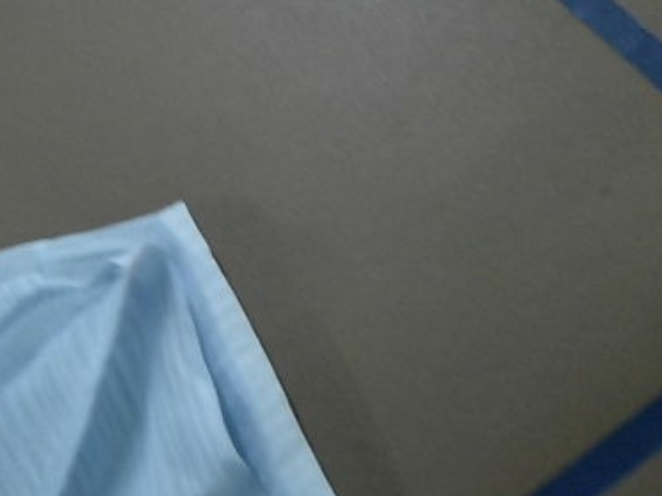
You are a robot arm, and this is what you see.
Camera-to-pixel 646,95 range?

22.6 centimeters

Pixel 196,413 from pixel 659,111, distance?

14.9 centimeters

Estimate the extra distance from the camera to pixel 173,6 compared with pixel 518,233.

4.1 centimeters

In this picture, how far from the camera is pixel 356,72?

24.7 centimeters

